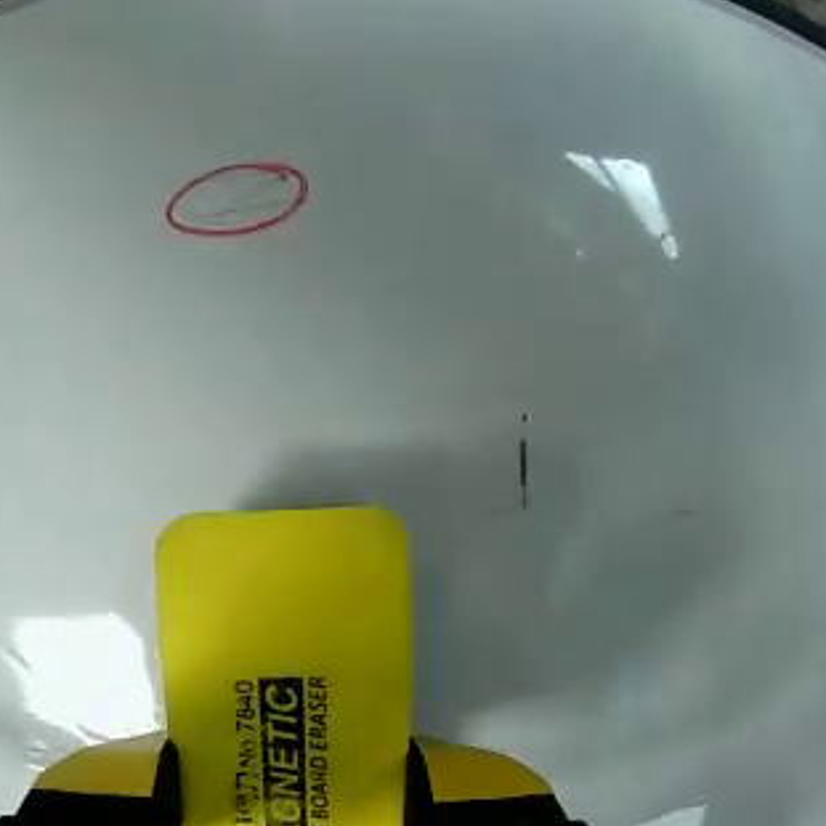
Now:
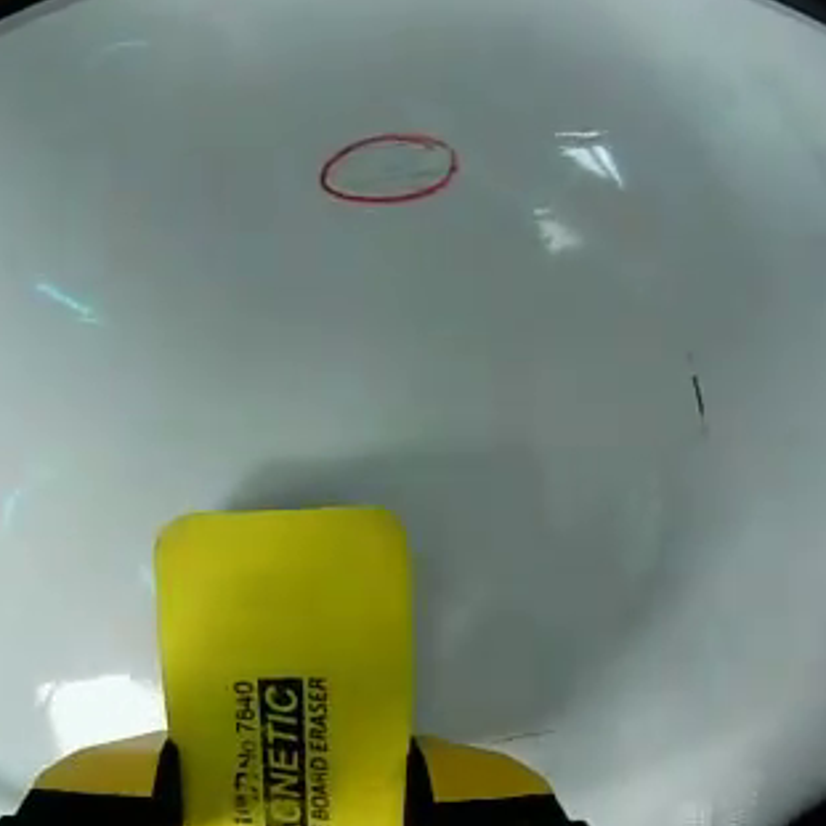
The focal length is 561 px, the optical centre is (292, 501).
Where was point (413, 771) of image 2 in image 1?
on the gripper
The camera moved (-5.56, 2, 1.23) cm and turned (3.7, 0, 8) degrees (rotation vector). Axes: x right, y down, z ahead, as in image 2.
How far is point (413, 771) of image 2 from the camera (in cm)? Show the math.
Match in image 1: it moves with the camera, so can't triangulate
Depth ≈ 9.0 cm
